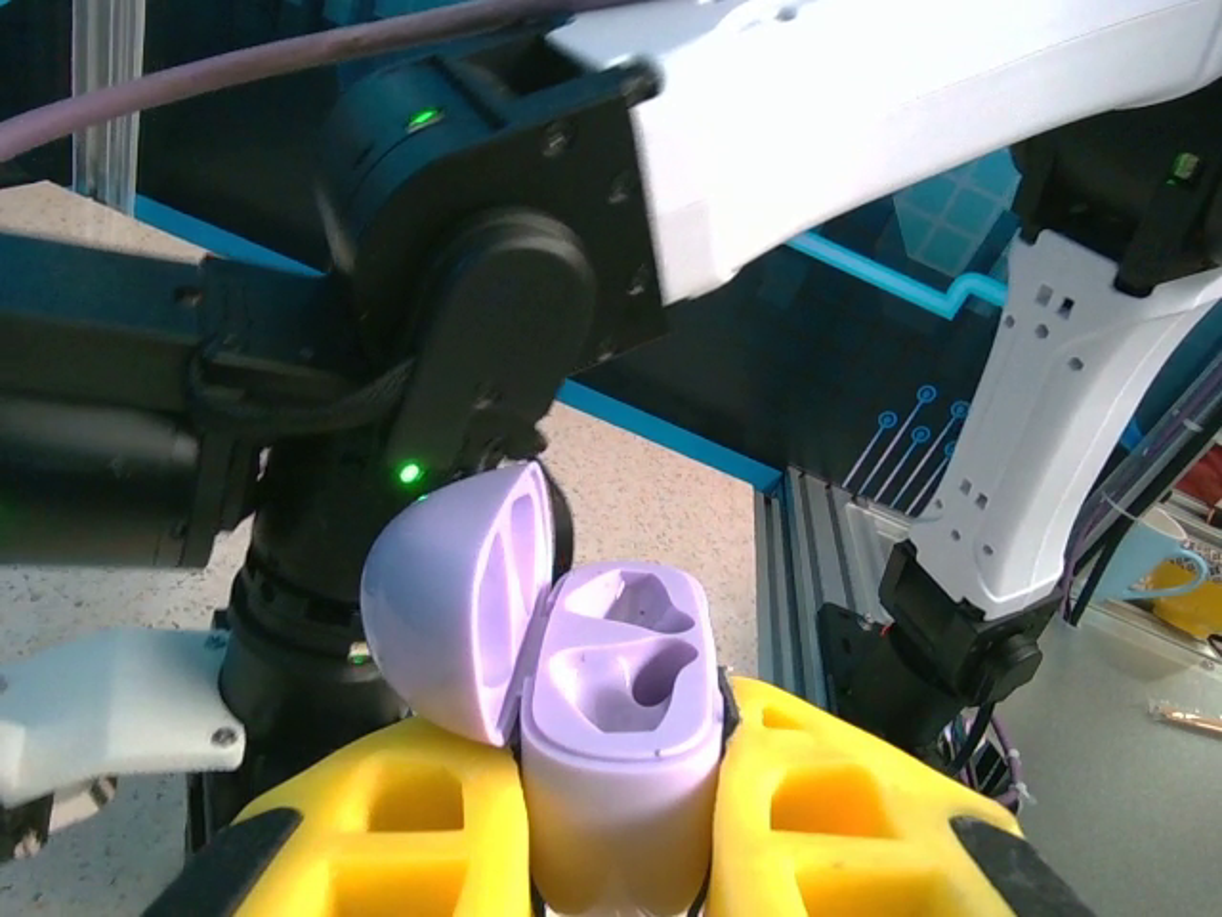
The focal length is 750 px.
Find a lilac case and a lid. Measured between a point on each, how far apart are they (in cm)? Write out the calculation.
Lilac case: pixel (604, 660), depth ≈ 8.0 cm
Lid: pixel (455, 581), depth ≈ 7.3 cm
Gap in the image plane ≈ 1.7 cm
Depth gap = 8.0 - 7.3 = 0.7 cm
Distance = √(gap in the image plane² + depth gap²) = √(1.7² + 0.7²) = 1.8 cm
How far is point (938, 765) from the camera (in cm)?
46.6
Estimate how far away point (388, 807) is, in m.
0.073
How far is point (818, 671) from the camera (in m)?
0.520
